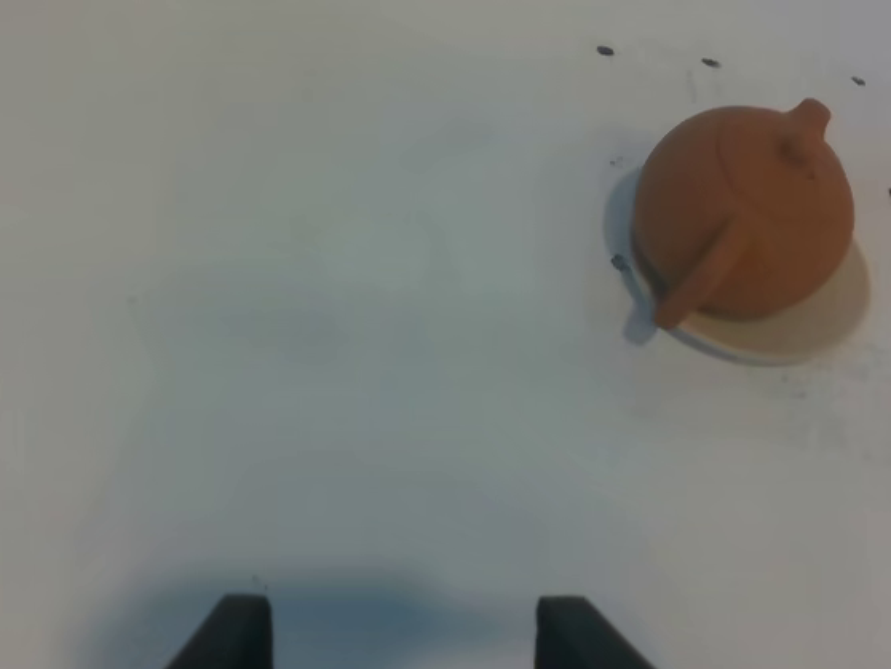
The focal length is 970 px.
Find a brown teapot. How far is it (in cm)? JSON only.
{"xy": [743, 216], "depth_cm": 35.4}
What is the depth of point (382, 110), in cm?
44.3
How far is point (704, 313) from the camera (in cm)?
38.7
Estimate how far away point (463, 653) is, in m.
0.299
